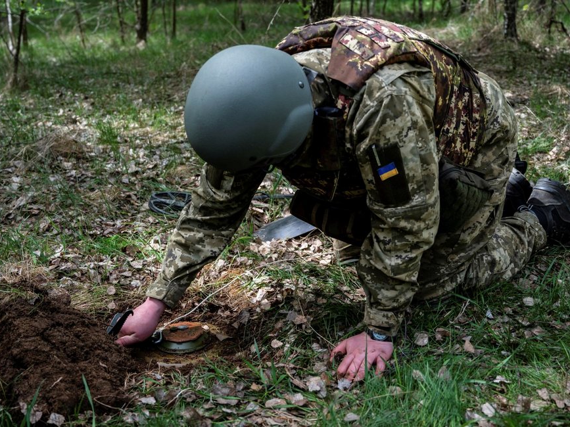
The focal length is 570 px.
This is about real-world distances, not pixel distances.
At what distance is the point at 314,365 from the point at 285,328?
0.32 meters

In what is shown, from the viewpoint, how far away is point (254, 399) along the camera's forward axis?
2.34 meters

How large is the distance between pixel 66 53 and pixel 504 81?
6.78 m

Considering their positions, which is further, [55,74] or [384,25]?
[55,74]

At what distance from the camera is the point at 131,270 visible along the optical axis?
3.34 metres

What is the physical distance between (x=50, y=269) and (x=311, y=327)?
5.04ft

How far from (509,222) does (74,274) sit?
2.52 m

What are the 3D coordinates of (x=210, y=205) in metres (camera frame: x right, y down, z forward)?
(-0.34, -0.03, 2.57)

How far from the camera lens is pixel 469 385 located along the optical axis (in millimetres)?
2325

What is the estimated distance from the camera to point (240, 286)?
3226 millimetres

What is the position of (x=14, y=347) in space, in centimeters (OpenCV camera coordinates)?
(-111, 55, 234)

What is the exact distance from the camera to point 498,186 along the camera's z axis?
2.80m

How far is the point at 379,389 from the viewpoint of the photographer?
2279 millimetres

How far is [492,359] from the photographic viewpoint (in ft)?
8.14

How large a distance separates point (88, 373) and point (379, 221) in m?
1.34

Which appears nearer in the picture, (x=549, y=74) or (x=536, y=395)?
(x=536, y=395)

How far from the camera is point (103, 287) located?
123 inches

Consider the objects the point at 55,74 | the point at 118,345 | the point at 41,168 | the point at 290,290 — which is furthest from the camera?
the point at 55,74

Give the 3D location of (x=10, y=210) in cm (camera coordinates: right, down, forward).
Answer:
(-185, -2, 387)

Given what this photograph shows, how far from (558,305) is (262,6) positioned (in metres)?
13.2

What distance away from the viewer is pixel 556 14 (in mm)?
8311

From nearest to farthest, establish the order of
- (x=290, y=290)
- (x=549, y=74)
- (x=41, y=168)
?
1. (x=290, y=290)
2. (x=41, y=168)
3. (x=549, y=74)

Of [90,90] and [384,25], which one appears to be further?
[90,90]
